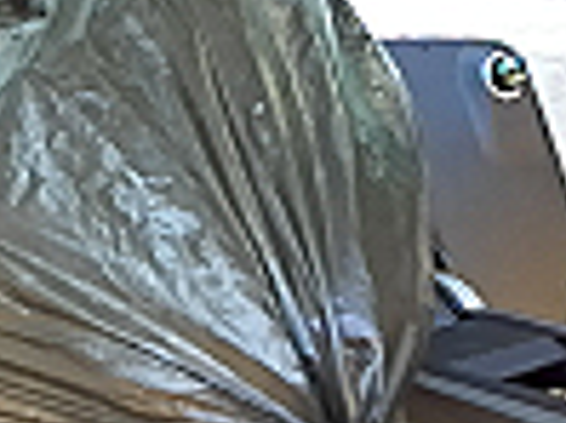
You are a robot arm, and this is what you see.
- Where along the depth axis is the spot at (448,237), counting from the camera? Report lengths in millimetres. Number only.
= 559
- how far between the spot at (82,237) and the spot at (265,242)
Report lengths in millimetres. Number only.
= 50
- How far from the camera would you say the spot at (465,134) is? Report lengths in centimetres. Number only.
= 59.5
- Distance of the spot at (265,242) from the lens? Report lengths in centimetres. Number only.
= 13.0
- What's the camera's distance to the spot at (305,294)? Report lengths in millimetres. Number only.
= 126
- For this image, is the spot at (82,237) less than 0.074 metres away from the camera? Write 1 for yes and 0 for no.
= 0
